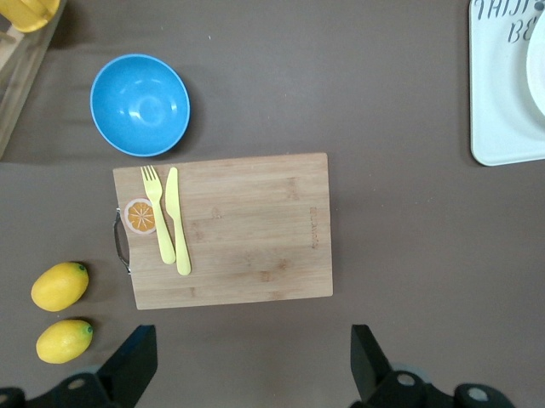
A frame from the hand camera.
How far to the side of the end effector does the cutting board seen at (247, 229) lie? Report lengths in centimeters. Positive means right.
-3.4
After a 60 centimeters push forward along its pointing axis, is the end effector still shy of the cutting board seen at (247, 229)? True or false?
false
